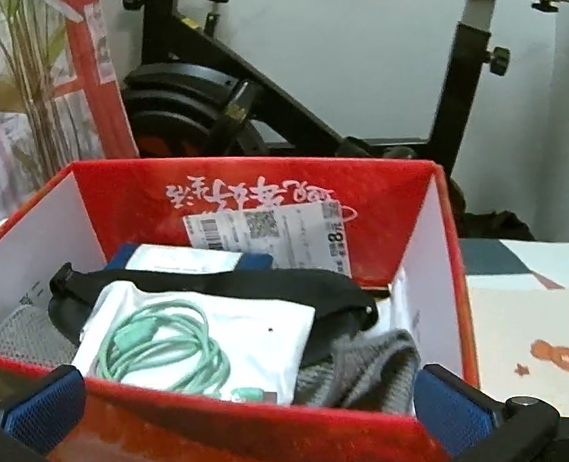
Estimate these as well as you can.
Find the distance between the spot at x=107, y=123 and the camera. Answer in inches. 32.2 in
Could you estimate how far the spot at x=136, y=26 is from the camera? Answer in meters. 0.976 m
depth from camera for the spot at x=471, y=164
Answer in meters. 1.189 m
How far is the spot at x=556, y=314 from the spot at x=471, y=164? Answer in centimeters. 87.8 cm
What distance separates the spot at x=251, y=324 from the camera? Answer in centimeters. 30.3 cm
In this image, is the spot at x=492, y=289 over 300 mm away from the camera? yes
